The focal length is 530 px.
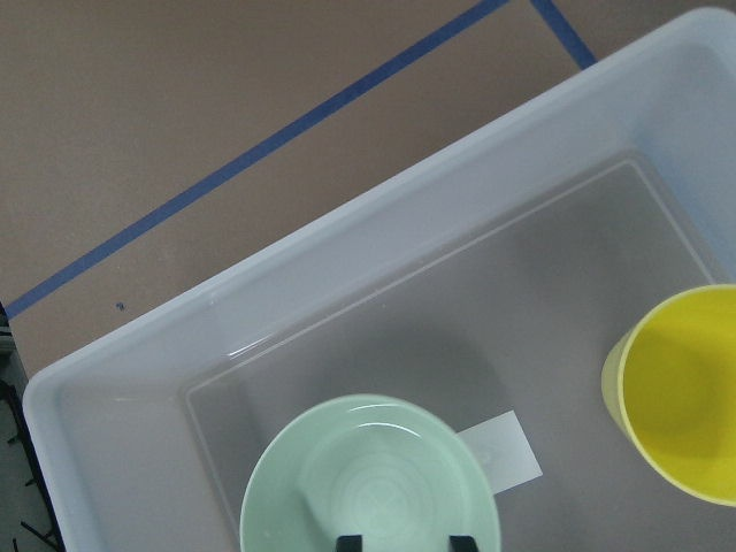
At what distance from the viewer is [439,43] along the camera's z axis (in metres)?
0.328

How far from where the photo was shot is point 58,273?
1.166 ft

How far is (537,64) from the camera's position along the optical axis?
31.3 centimetres

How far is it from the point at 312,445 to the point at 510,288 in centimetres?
13.5

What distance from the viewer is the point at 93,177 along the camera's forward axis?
362mm

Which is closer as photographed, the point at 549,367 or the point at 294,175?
the point at 549,367

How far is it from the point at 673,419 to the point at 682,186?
0.385ft

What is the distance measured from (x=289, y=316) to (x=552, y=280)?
147 millimetres

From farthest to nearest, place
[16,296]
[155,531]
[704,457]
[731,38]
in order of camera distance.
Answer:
[16,296], [155,531], [704,457], [731,38]

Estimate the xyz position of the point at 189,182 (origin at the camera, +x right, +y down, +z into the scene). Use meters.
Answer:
(-0.116, -0.063, 0.347)

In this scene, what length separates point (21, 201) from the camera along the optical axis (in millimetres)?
371

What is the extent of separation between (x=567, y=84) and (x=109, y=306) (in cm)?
29.4

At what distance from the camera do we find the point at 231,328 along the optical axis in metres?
0.280

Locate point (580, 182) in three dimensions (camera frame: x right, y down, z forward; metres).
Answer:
(0.117, -0.053, 0.295)

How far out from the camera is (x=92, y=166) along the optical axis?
0.364m

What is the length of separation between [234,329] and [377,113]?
156 millimetres

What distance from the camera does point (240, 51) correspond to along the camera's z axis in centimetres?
35.5

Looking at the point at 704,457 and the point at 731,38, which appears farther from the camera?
the point at 704,457

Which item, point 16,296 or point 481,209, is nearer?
point 481,209

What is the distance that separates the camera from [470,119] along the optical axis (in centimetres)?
31.6

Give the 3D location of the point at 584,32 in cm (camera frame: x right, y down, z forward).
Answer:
(12.6, -14.4, 31.1)

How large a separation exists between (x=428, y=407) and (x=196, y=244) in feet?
0.575

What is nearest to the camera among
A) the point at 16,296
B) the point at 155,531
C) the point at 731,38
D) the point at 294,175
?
the point at 731,38
